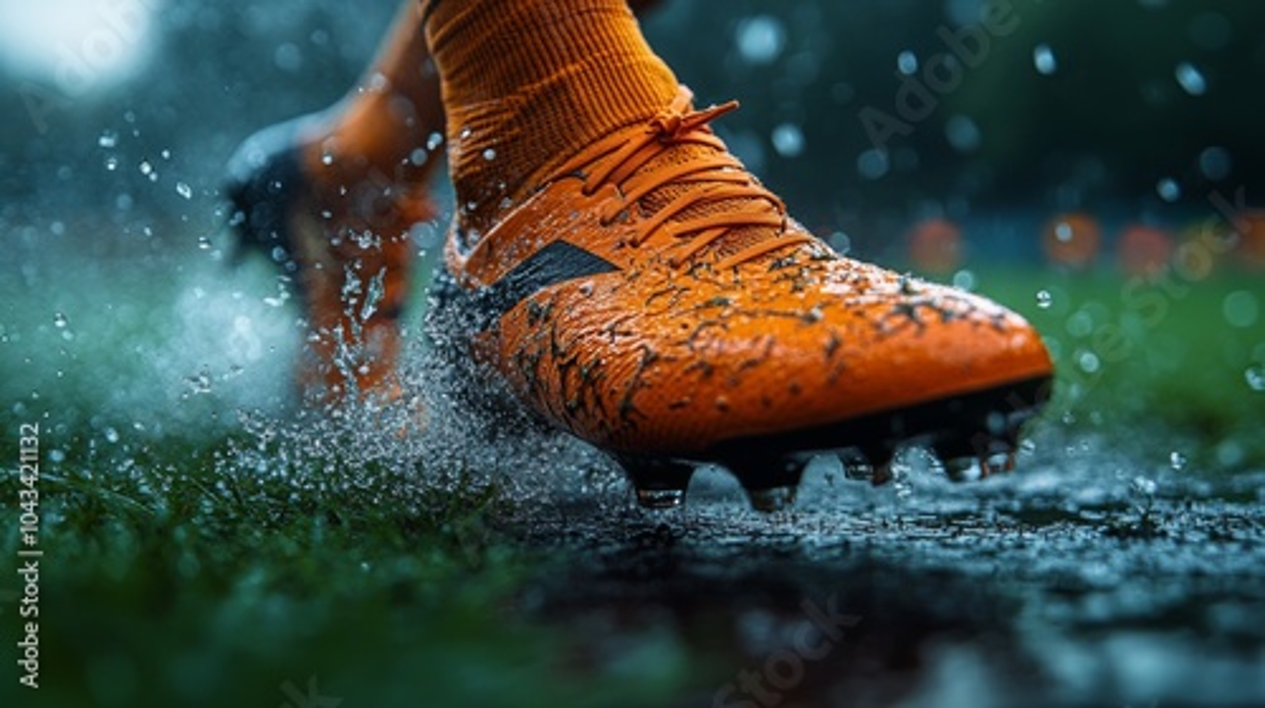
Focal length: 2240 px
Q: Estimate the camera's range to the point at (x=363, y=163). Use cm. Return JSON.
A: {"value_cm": 131.1}
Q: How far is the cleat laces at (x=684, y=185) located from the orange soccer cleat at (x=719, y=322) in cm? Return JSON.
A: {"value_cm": 13.1}
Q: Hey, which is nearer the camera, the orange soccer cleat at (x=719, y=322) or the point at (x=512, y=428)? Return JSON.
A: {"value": "orange soccer cleat at (x=719, y=322)"}
